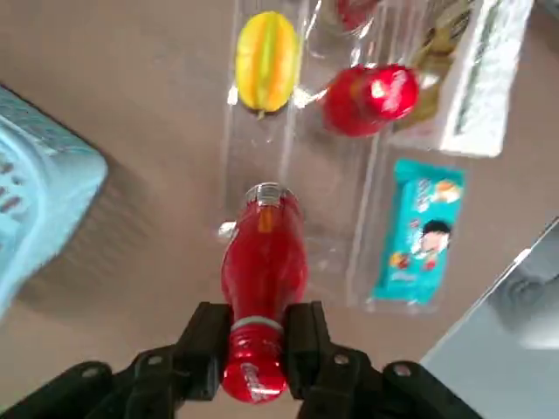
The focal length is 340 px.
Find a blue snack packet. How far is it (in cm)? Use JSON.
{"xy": [430, 191], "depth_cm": 26.4}
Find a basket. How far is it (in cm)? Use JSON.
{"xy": [53, 175], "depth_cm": 27.6}
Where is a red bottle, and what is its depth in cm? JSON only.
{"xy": [365, 98], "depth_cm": 18.3}
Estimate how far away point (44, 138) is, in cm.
33.2
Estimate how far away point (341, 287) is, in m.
0.484
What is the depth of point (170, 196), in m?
0.448
